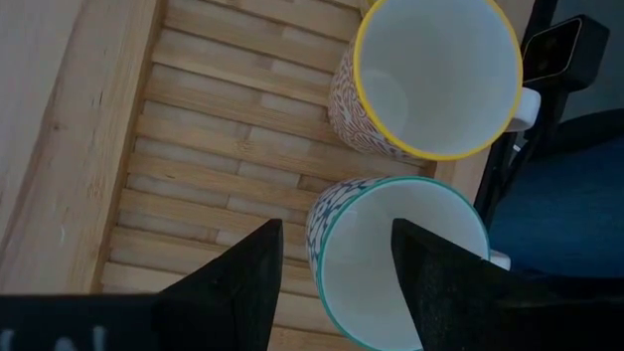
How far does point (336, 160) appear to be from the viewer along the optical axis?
0.256 m

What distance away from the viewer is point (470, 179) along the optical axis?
27.0 cm

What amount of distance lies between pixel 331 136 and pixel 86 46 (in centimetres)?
18.7

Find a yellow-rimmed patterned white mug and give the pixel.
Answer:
(435,78)

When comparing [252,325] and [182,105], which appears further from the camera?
[182,105]

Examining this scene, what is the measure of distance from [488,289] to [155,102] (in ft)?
0.785

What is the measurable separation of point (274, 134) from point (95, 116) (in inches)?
5.03

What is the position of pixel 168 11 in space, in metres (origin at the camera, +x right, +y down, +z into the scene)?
(-0.104, -0.119, 0.232)

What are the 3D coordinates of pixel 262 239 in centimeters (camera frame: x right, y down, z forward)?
(-1.3, 1.7, 8.6)

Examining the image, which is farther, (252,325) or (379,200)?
(379,200)

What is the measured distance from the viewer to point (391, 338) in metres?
0.145

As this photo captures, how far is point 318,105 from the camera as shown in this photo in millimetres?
253

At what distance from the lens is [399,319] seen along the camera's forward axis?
0.491ft

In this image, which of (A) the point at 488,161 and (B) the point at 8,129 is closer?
(B) the point at 8,129

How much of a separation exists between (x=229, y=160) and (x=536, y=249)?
0.866ft

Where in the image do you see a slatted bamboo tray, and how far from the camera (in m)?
[207,171], 0.240 m

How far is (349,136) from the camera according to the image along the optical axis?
205 mm

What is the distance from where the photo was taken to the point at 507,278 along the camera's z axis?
6.5cm

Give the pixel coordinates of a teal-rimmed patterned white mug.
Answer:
(364, 258)

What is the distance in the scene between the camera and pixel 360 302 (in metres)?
0.148
